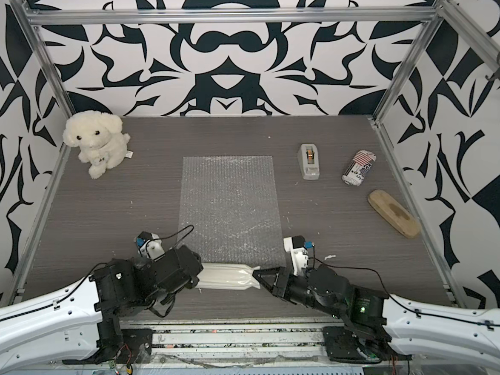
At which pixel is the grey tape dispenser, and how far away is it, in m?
(309, 155), 1.057 m
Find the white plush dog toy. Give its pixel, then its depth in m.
(104, 145), 0.997 m
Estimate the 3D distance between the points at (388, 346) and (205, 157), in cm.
69.5
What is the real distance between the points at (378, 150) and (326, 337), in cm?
66.5
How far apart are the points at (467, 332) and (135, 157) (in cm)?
93.2
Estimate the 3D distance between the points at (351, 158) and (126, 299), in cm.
86.2
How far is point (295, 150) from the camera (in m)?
1.117
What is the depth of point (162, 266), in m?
0.553
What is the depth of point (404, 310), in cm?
57.5
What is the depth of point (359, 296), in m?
0.641
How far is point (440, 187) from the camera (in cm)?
94.7
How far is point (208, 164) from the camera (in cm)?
108.4
